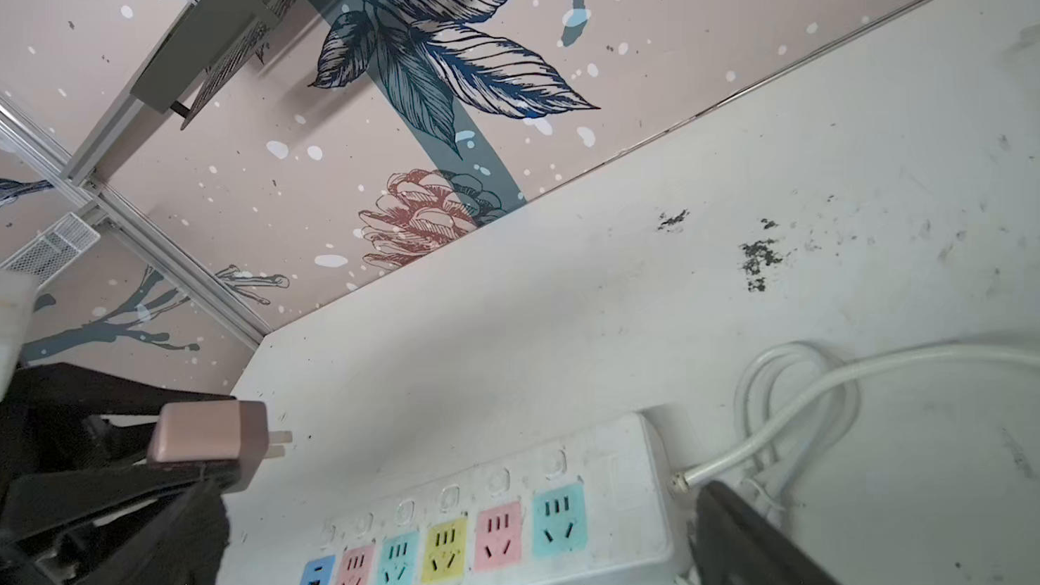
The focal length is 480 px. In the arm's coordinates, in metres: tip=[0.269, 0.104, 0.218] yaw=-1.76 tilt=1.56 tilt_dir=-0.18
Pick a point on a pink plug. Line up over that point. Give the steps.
Pink plug: at (210, 436)
Going straight down, the gripper lands: below the image
Error right in the image ≈ -0.139 m
Error up in the image ≈ 0.089 m
Image right, in the arm's axes = (cos(yaw), sin(yaw)) = (cos(-1.76), sin(-1.76)) = (-0.188, -0.982)
Image up, in the arm's axes = (-sin(yaw), cos(yaw)) = (0.982, -0.188)
Move = error right · image right + error up · image up = -0.139 · (-0.188, -0.982) + 0.089 · (0.982, -0.188) = (0.114, 0.120) m
New position = tip + move = (0.269, 0.104) + (0.114, 0.120) = (0.383, 0.224) m
Distance to move = √(0.114² + 0.120²) = 0.166 m
Already lined up (within 0.02 m)? 0.166 ≥ 0.02, so no
